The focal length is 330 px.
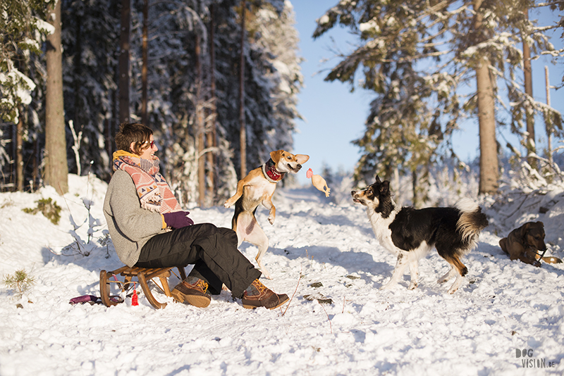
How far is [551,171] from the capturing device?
834cm

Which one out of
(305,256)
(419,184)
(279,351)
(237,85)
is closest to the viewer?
(279,351)

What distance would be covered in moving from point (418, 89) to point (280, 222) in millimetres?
6356

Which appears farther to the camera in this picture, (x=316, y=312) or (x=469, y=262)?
(x=469, y=262)

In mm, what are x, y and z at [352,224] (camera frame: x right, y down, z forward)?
(1642, 842, 7629)

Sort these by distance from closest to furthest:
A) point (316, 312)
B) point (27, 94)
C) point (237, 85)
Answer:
point (316, 312)
point (27, 94)
point (237, 85)

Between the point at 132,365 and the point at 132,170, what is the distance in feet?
5.65

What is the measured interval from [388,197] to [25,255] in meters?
5.57

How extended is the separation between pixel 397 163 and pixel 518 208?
23.1 ft

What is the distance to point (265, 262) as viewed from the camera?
5.21m

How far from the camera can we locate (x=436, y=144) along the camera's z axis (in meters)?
10.5

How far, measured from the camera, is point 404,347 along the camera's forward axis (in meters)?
2.37

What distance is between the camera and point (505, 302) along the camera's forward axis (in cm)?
331

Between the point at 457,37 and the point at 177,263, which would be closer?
the point at 177,263

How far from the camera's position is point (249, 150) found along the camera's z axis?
19.4 m

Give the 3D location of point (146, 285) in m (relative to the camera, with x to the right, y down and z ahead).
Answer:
(-1.31, 0.95, 3.19)

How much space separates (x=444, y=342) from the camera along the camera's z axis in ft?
8.02

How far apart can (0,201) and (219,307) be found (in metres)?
5.48

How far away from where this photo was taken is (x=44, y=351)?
7.66ft

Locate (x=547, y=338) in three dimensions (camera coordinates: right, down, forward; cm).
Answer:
(192, 109, 238)

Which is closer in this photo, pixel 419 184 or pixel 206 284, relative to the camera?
pixel 206 284

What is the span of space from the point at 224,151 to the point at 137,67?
18.6 ft

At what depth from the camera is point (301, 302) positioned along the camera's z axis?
3.48 meters
